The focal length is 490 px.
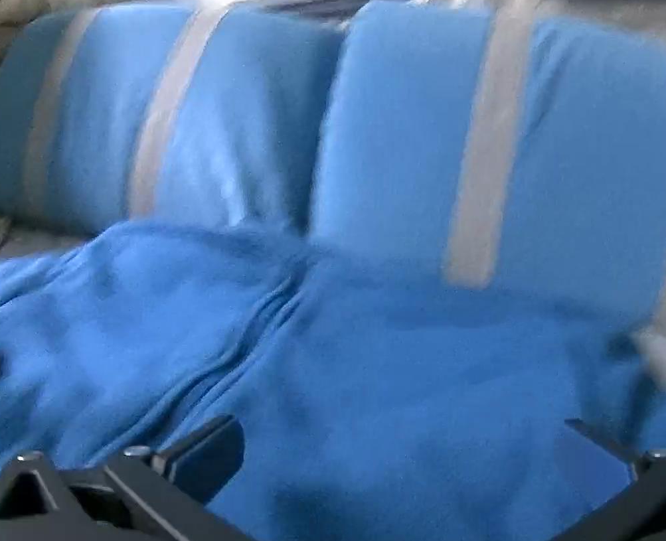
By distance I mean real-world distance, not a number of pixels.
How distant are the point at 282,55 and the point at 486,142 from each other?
265 mm

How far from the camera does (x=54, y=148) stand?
1.940 ft

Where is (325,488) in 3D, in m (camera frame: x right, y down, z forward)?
(-0.005, 0.093, 0.197)

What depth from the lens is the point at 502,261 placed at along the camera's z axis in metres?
0.46

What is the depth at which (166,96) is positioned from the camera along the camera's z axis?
563 millimetres

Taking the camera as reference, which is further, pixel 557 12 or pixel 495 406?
pixel 557 12

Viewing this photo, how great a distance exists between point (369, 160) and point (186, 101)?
23.9 cm

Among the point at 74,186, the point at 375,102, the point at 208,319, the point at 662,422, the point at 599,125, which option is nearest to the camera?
the point at 662,422

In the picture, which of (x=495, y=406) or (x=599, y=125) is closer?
(x=495, y=406)

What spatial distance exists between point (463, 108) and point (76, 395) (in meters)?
0.43

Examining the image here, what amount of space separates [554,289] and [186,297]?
0.34m

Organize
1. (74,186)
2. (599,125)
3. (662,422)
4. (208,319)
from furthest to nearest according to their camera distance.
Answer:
(74,186) > (599,125) > (208,319) > (662,422)

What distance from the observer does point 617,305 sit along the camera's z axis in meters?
0.43

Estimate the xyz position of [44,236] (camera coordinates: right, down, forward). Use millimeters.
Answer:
(-425, -55, 632)

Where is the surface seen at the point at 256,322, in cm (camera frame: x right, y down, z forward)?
(-4.8, 3.2, 30.6)

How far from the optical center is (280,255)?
1.335 feet

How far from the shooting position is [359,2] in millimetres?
616

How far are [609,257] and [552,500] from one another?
1.081ft

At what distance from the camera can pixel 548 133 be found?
44.4 centimetres

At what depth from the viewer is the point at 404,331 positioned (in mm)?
318

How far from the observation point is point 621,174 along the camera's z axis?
42.0cm

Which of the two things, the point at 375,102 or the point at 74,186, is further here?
the point at 74,186

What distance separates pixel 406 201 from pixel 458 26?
8.35 inches
